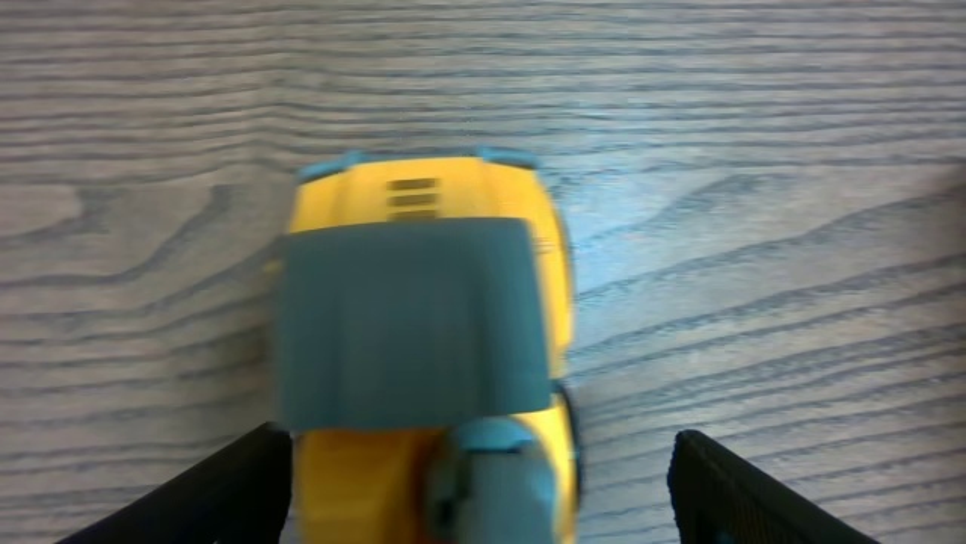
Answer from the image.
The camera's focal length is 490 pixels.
**Camera frame question: should the TCP go up or down to point at the yellow toy @ <427, 312>?**
up

**What's the range from the camera to the yellow toy @ <427, 312>?**
about 7.0 cm

**how much do we shift the wrist sideways to center the fingers on the yellow toy @ <427, 312>**
left: 0.7 cm

